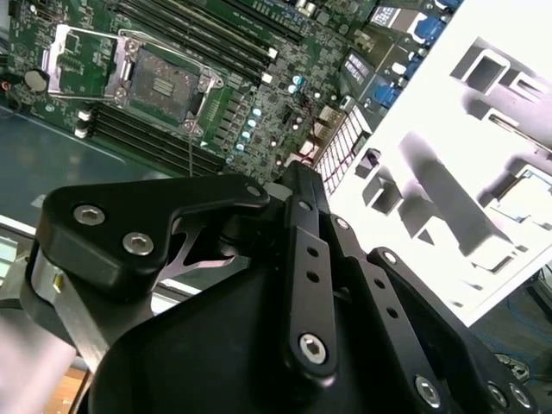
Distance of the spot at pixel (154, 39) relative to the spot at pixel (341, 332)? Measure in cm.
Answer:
roughly 31.3 cm
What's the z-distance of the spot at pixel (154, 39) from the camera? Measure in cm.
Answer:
roughly 30.7 cm
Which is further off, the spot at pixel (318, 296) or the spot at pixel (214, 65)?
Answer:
the spot at pixel (214, 65)
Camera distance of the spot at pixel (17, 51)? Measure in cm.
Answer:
roughly 31.9 cm
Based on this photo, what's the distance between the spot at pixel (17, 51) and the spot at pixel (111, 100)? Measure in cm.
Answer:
roughly 9.2 cm
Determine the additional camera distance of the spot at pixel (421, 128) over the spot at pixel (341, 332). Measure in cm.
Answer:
roughly 27.4 cm
